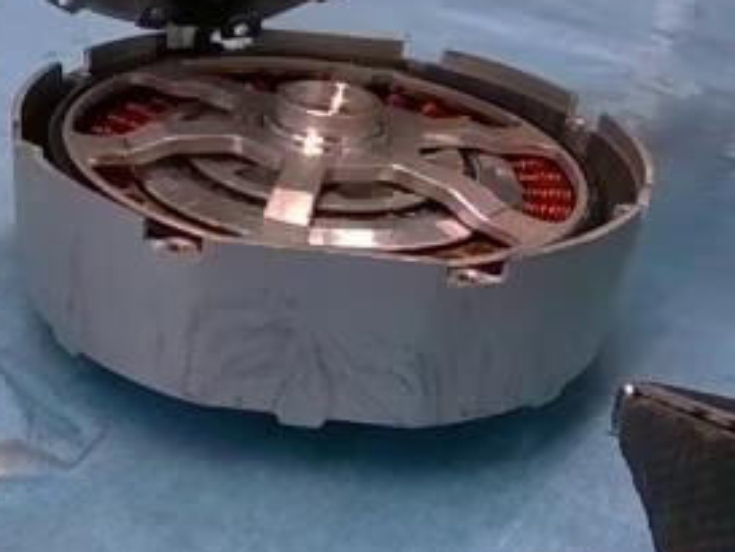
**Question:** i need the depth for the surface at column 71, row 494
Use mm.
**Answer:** 123 mm

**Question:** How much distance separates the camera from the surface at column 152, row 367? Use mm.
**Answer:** 128 mm

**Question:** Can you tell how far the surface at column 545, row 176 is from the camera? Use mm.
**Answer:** 167 mm

